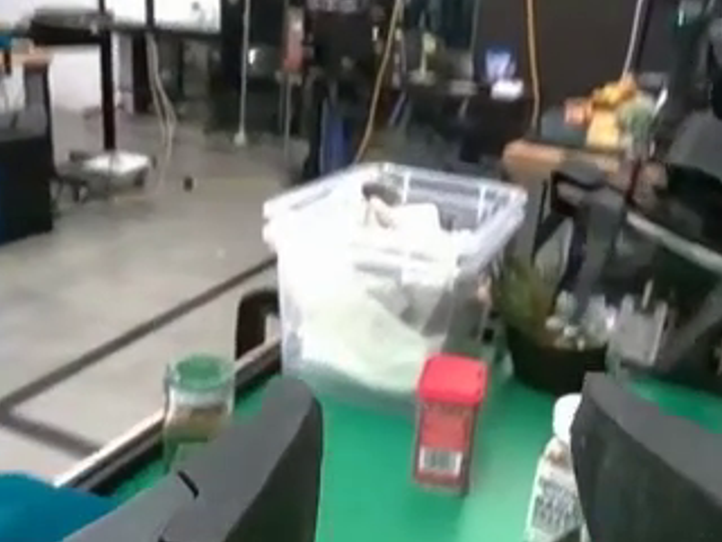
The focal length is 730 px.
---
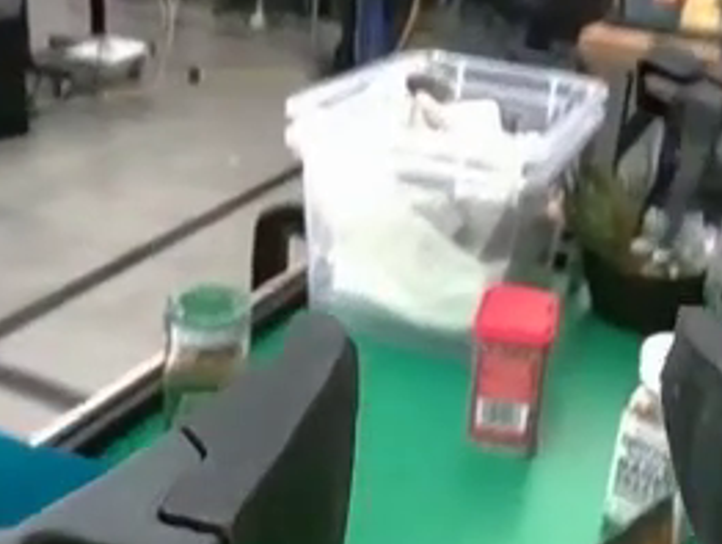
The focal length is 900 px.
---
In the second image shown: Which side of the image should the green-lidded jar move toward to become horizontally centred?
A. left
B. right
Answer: B
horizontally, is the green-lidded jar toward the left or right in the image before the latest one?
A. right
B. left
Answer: B
